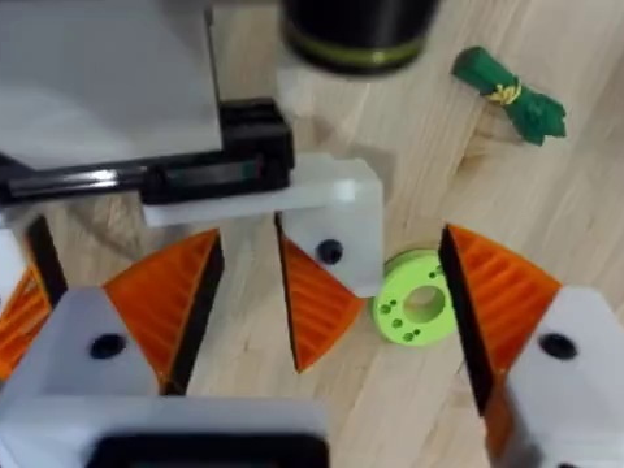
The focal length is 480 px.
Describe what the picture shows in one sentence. Gripper fingers with orange ribbed pads and white mounts hover over a light wooden surface holding a lime-green ring with holes and a dark green bundle tied with a yellow band.
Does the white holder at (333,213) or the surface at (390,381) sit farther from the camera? The surface at (390,381)
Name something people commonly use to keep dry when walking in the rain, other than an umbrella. A raincoat
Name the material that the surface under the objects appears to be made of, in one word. Wood
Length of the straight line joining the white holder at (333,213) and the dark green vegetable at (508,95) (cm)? 23 centimeters
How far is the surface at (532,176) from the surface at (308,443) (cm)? 35 centimeters
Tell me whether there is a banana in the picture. No, there is no banana in the picture.
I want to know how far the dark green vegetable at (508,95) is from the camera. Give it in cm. 34 centimeters
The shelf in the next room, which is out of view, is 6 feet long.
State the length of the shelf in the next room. The shelf in the next room is 6 feet long.
